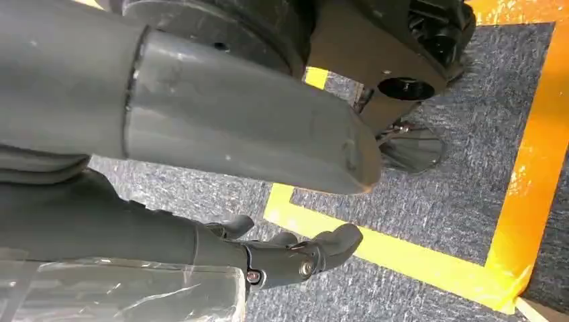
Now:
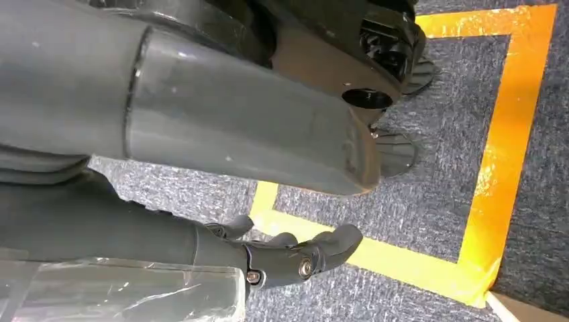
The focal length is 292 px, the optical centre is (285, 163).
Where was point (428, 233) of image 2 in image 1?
[454, 233]
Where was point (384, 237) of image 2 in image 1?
[406, 235]
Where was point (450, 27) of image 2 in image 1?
[486, 15]
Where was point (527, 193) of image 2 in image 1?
[567, 195]
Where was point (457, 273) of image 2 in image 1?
[484, 276]
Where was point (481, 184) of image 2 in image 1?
[514, 184]
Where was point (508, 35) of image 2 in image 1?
[552, 23]
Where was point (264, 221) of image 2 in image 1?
[279, 215]
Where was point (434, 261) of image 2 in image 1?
[459, 263]
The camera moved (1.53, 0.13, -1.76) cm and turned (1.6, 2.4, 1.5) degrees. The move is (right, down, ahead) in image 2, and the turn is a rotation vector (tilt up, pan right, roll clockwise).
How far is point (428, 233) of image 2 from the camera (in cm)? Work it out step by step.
Match in image 1: (454, 233)
Lens distortion: small
Without the rotation = (454, 233) rotated by (-1.6, -2.4, -1.5) degrees = (441, 236)
Shift in x = 441 - 428 = 13 px
Pixels from centre = 441 - 285 = 156 px
Depth = (focal length × move right - pixels from centre × move ahead) / shift = (292 × 1.53 - 156 × (-1.76)) / 13 = (446.76 - (-274.56)) / 13 = 721.32 / 13 = 55.5 cm
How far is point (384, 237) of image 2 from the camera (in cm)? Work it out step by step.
Match in image 1: (406, 235)
Lens distortion: small
Without the rotation = (406, 235) rotated by (-1.6, -2.4, -1.5) degrees = (395, 239)
Shift in x = 395 - 384 = 11 px
Pixels from centre = 395 - 285 = 110 px
Depth = (focal length × move right - pixels from centre × move ahead) / shift = (292 × 1.53 - 110 × (-1.76)) / 11 = (446.76 - (-193.6)) / 11 = 640.36 / 11 = 58.2 cm
